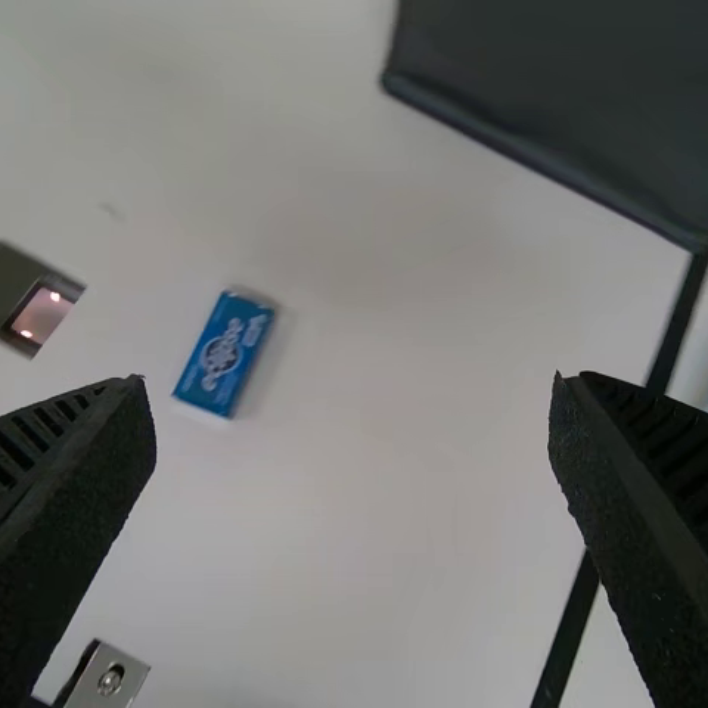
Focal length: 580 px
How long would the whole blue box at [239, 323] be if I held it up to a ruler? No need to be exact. 8 centimeters.
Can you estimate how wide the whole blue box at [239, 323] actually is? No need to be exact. 4 centimeters.
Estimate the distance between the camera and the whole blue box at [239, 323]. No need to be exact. 38 centimeters.
